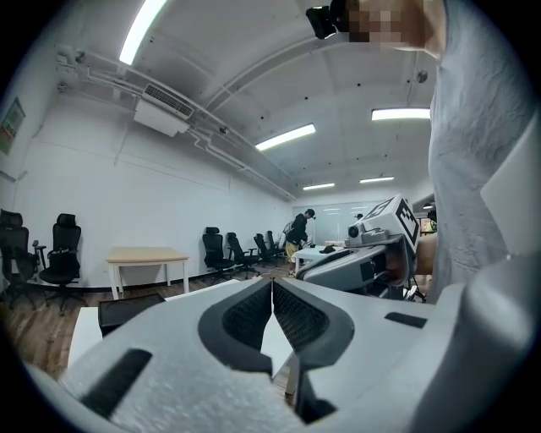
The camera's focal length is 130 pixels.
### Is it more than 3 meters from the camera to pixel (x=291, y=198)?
Yep

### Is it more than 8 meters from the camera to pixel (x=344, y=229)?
Nope

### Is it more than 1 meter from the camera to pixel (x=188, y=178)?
Yep

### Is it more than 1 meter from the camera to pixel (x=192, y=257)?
Yep

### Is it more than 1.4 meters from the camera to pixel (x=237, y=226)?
Yep

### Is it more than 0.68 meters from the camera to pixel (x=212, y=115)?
Yep

